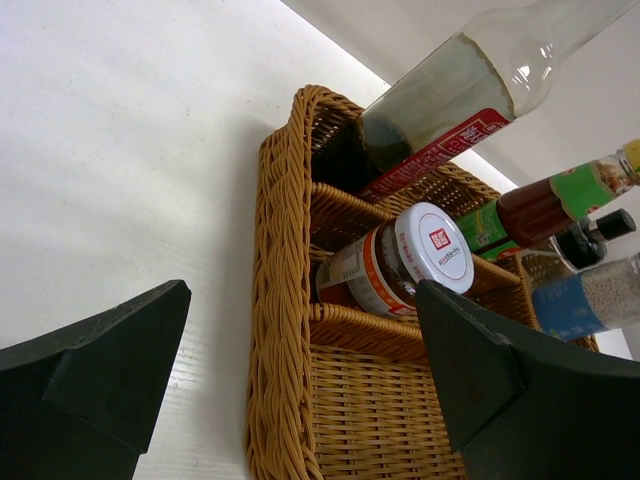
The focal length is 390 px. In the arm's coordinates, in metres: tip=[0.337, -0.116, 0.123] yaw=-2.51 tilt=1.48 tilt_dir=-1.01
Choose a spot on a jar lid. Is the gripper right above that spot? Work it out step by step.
Jar lid: pixel (434, 252)
Going straight down, the gripper lands at: (191, 356)
Error right in the image ~ 0.098 m
Error up in the image ~ 0.054 m
Image right, in the arm's axes = (cos(yaw), sin(yaw)) = (cos(-2.51), sin(-2.51)) = (-0.807, -0.590)
Image up, in the arm's axes = (-sin(yaw), cos(yaw)) = (0.590, -0.807)
Move = error right * image right + error up * image up = 0.098 * (-0.807, -0.590) + 0.054 * (0.590, -0.807) = (-0.047, -0.101) m
Target = tip + move = (0.337, -0.116) + (-0.047, -0.101) = (0.290, -0.217) m
Length of the move = sqrt((-0.047)**2 + (-0.101)**2) = 0.111 m
Lined up (within 0.02 m)? 0.111 >= 0.02, so no
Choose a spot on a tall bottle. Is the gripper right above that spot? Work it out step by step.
Tall bottle: pixel (494, 70)
Going straight down, the gripper lands at: (191, 356)
Error right in the image ~ 0.079 m
Error up in the image ~ 0.128 m
Image right, in the arm's axes = (cos(yaw), sin(yaw)) = (cos(-2.51), sin(-2.51)) = (-0.807, -0.590)
Image up, in the arm's axes = (-sin(yaw), cos(yaw)) = (0.590, -0.807)
Move = error right * image right + error up * image up = 0.079 * (-0.807, -0.590) + 0.128 * (0.590, -0.807) = (0.012, -0.150) m
Target = tip + move = (0.337, -0.116) + (0.012, -0.150) = (0.349, -0.266) m
Length of the move = sqrt(0.012**2 + (-0.150)**2) = 0.150 m
Lined up (within 0.02 m)? 0.150 >= 0.02, so no
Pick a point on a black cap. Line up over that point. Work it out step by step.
Black cap: pixel (616, 224)
Going straight down, the gripper lands at: (191, 356)
Error right in the image ~ 0.333 m
Error up in the image ~ 0.148 m
Image right, in the arm's axes = (cos(yaw), sin(yaw)) = (cos(-2.51), sin(-2.51)) = (-0.807, -0.590)
Image up, in the arm's axes = (-sin(yaw), cos(yaw)) = (0.590, -0.807)
Move = error right * image right + error up * image up = 0.333 * (-0.807, -0.590) + 0.148 * (0.590, -0.807) = (-0.181, -0.316) m
Target = tip + move = (0.337, -0.116) + (-0.181, -0.316) = (0.156, -0.432) m
Length of the move = sqrt((-0.181)**2 + (-0.316)**2) = 0.364 m
Lined up to begin with (within 0.02 m)? 0.364 >= 0.02, so no
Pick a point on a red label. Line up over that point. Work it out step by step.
Red label: pixel (487, 120)
Going straight down, the gripper lands at: (191, 356)
Error right in the image ~ 0.094 m
Error up in the image ~ 0.115 m
Image right, in the arm's axes = (cos(yaw), sin(yaw)) = (cos(-2.51), sin(-2.51)) = (-0.807, -0.590)
Image up, in the arm's axes = (-sin(yaw), cos(yaw)) = (0.590, -0.807)
Move = error right * image right + error up * image up = 0.094 * (-0.807, -0.590) + 0.115 * (0.590, -0.807) = (-0.008, -0.148) m
Target = tip + move = (0.337, -0.116) + (-0.008, -0.148) = (0.329, -0.264) m
Length of the move = sqrt((-0.008)**2 + (-0.148)**2) = 0.148 m
Lined up to begin with (within 0.02 m)? 0.148 >= 0.02, so no
